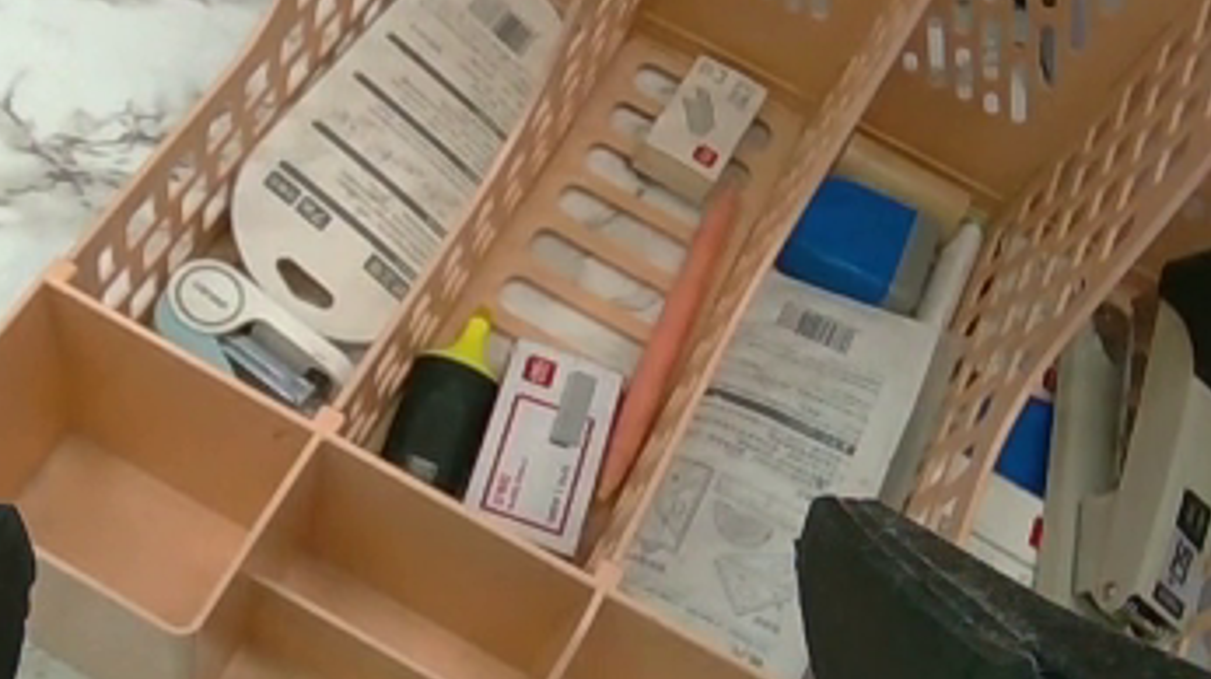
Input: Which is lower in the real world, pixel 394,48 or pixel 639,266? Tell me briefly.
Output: Pixel 639,266 is lower.
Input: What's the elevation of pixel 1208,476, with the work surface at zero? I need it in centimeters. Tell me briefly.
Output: Its height is 6.7 centimeters.
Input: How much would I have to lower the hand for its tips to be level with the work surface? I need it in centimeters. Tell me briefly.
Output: The drop is 26.1 centimeters.
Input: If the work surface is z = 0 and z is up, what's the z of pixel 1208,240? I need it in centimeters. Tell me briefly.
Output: It's 5.6 centimeters up.
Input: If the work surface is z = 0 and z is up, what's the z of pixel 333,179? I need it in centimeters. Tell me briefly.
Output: Its height is 2.7 centimeters.
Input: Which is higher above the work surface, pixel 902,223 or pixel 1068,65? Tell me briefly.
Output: Pixel 1068,65 is higher.
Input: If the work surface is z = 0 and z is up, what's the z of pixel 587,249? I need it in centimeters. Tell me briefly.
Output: Its height is 0.0 centimeters.
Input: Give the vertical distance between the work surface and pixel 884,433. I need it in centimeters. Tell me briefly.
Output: Its height is 2.3 centimeters.
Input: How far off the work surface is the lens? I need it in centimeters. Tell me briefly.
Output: The camera is at 39.8 centimeters.
